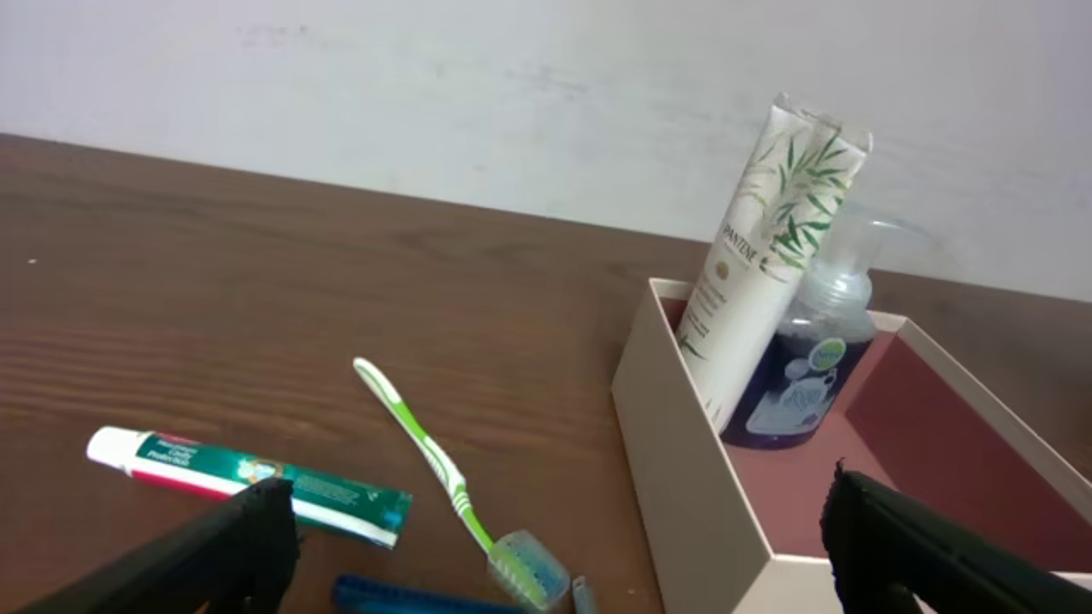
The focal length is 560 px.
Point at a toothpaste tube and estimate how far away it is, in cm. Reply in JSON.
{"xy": [180, 463], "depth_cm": 25.1}
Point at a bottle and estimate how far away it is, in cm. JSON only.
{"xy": [824, 333], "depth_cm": 31.8}
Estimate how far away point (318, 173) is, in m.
0.57
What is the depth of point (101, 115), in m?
0.52
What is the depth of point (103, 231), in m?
0.42
